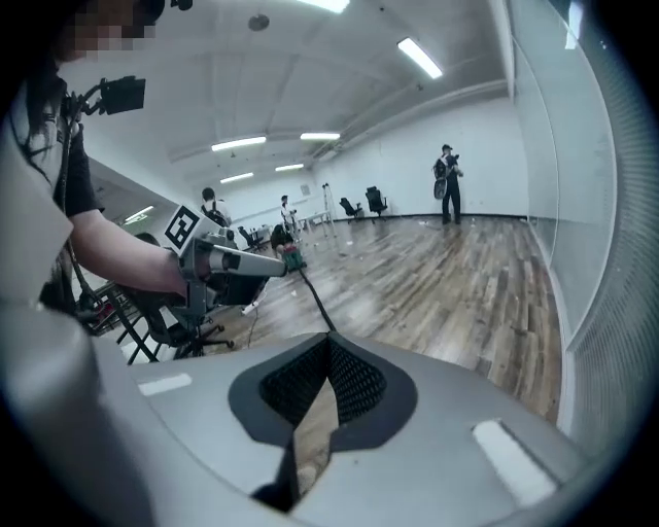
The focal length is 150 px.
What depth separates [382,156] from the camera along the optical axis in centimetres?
421.7

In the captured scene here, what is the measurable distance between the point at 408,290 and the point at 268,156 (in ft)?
21.232

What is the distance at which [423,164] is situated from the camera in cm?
335.2

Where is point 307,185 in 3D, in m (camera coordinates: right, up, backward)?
(-0.933, 3.142, -6.301)

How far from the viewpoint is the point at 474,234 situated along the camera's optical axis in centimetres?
207.6

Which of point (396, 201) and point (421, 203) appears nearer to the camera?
point (421, 203)

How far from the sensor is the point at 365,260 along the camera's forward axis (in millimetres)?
2319

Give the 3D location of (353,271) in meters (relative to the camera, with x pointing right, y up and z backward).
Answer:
(0.330, -0.161, -2.095)

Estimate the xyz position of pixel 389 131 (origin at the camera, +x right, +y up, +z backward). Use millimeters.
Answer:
(1747, 3703, -3616)

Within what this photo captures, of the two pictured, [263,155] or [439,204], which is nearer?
[439,204]

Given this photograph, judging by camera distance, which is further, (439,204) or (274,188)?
(274,188)

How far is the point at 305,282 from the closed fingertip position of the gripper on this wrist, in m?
2.093

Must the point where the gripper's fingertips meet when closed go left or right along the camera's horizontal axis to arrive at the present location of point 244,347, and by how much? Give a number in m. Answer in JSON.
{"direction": "left", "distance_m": 0.748}

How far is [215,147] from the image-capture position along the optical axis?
2.389 metres

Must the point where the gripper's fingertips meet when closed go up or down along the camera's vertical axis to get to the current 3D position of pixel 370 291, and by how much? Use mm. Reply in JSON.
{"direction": "down", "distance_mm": 282}

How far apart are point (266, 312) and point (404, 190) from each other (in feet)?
15.294

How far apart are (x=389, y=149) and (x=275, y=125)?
11.013 ft

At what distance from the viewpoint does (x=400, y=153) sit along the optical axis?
12.231ft

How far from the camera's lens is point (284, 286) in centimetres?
219.0

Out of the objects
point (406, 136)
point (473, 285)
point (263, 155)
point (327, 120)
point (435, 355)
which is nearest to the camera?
point (435, 355)

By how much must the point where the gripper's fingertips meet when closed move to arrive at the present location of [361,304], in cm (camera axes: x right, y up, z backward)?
(31.4, -36.9, -131.7)

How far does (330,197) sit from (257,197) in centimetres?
312.4

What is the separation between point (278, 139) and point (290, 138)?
0.399m

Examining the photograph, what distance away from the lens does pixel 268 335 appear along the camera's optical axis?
4.289 feet

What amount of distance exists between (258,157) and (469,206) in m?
6.773

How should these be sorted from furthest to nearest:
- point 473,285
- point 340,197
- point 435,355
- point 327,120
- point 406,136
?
1. point 340,197
2. point 327,120
3. point 406,136
4. point 473,285
5. point 435,355

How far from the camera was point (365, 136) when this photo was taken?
3.940 meters
